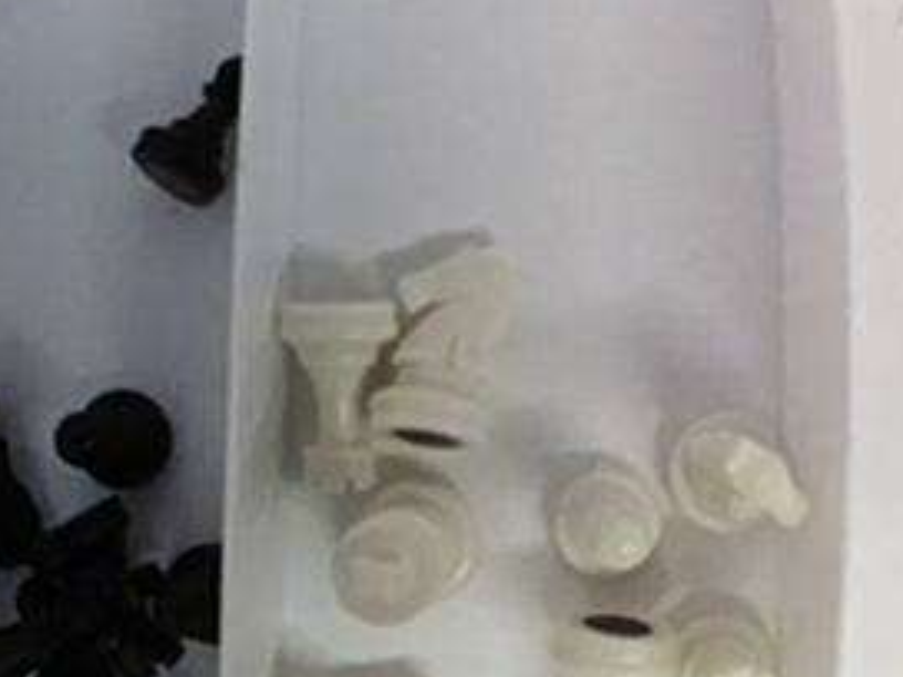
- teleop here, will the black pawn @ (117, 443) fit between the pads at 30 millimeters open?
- yes
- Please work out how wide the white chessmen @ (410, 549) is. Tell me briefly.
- Around 24 millimeters across.
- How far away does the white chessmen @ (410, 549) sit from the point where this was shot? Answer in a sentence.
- It's 160 millimeters away.
